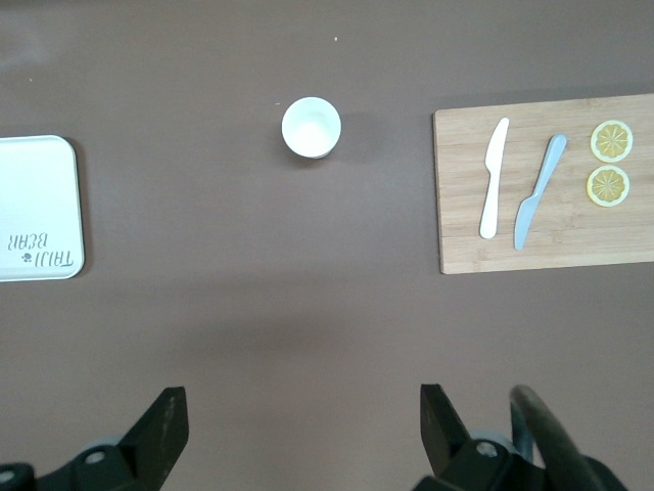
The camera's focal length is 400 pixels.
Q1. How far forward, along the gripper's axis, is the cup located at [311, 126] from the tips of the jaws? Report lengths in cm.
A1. 40.9 centimetres

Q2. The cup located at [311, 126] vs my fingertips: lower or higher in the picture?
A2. higher

